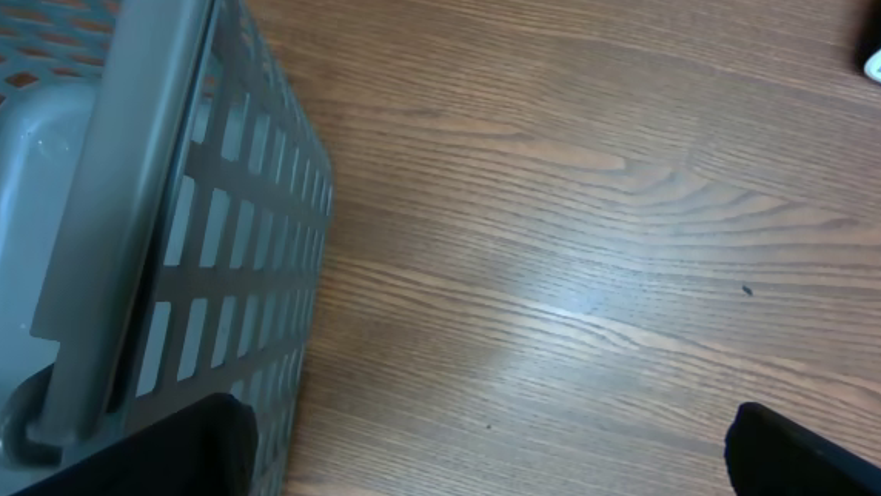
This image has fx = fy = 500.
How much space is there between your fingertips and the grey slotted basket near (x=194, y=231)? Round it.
The gap is 10 centimeters.
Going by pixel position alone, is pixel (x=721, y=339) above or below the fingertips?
In the photo, pixel (x=721, y=339) is above the fingertips.
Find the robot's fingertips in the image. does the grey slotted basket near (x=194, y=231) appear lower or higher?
The grey slotted basket near (x=194, y=231) is higher in the image.
